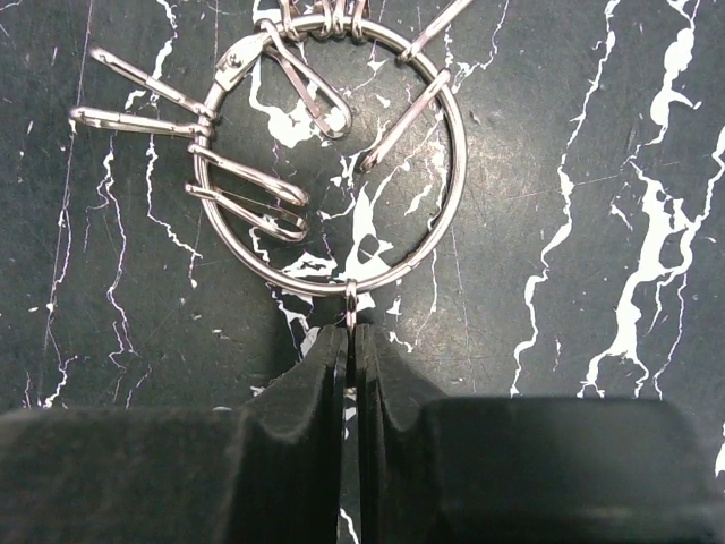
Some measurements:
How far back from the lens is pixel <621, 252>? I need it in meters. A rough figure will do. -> About 0.15 meters
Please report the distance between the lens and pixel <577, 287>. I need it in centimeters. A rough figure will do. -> About 15 centimeters
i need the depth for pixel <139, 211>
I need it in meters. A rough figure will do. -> About 0.14 meters
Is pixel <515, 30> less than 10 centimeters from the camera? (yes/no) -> No
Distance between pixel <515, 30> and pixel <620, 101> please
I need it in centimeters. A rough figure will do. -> About 4 centimeters
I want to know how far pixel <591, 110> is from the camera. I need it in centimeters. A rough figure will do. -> About 14 centimeters
